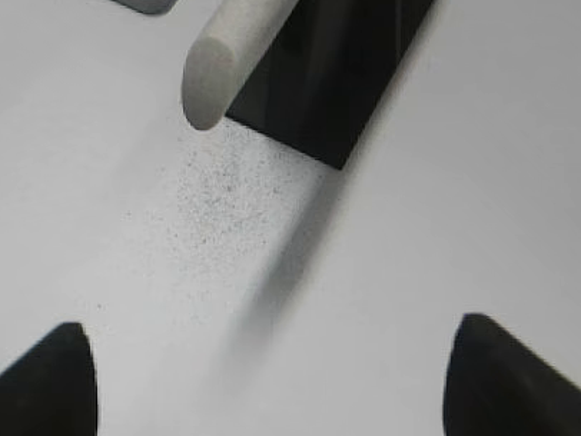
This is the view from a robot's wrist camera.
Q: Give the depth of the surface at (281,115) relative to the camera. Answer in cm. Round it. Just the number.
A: 36
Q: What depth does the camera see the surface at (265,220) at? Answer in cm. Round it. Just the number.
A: 36
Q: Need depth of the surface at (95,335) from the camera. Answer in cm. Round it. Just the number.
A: 33
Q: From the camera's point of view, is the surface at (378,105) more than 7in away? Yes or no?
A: yes
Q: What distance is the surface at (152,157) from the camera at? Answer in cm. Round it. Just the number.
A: 37
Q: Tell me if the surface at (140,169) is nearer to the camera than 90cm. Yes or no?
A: yes
